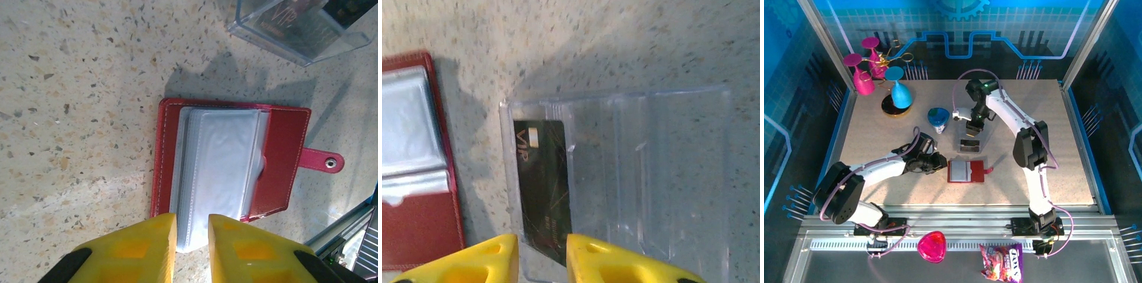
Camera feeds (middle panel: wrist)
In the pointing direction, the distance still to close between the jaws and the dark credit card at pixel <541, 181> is 0.075m.
